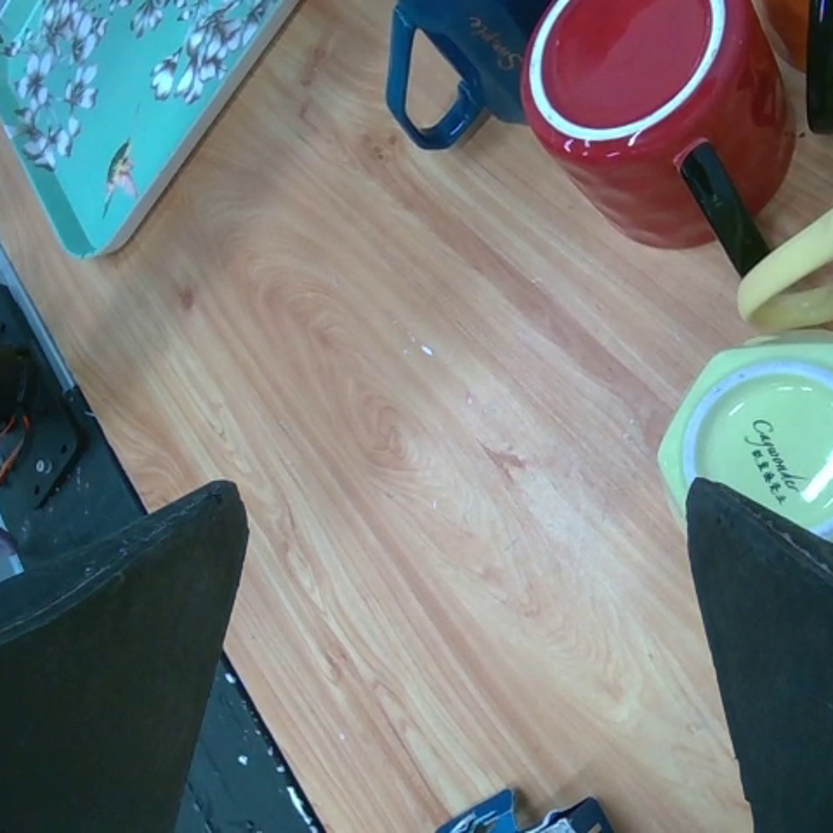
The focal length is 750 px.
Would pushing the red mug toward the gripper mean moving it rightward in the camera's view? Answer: no
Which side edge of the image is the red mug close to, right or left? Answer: right
